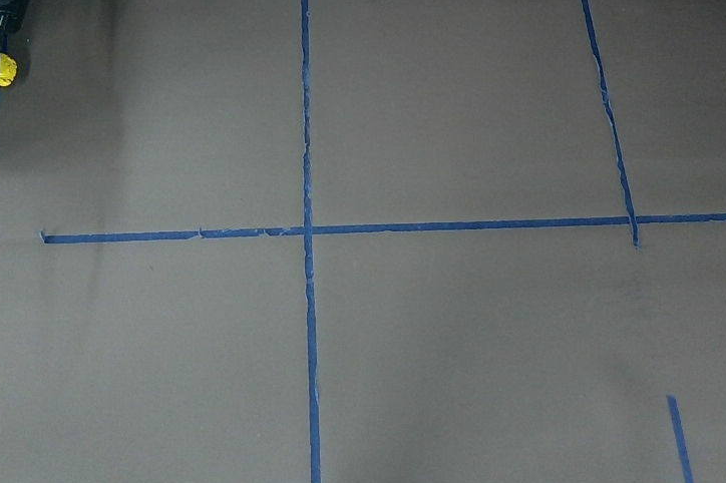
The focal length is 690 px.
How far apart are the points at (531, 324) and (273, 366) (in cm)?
29.9
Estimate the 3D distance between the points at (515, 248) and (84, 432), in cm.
52.3
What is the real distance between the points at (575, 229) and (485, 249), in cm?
11.4
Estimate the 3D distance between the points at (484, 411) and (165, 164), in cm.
47.3
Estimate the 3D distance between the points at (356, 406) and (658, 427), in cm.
33.0
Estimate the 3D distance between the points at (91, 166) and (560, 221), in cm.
58.1
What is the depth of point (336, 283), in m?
0.813
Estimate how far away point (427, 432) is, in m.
0.749
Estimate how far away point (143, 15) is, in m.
0.949
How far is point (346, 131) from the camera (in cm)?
88.7
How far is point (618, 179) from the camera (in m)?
0.883
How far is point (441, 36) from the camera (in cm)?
95.7
